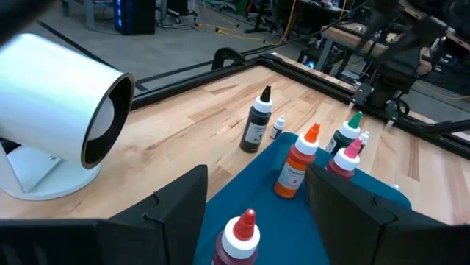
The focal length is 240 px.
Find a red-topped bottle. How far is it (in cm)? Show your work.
Location: (236, 252)
Edge pixels: (217, 237), (259, 237)
Size in pixels = 259 - 217 = 42 px
Actual size ≈ 3.1 cm
Distance from the camera = focal length · actual size / size in pixels = 240 · 3.1 / 42 = 17.7 cm
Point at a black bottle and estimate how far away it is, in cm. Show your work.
Location: (260, 110)
Edge pixels: (247, 152), (269, 85)
Size in pixels = √((269 - 247)² + (152 - 85)²) = 71 px
Actual size ≈ 11.8 cm
Distance from the camera = focal length · actual size / size in pixels = 240 · 11.8 / 71 = 39.9 cm
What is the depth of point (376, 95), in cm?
63.6
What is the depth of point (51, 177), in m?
0.275
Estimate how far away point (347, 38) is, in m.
1.773
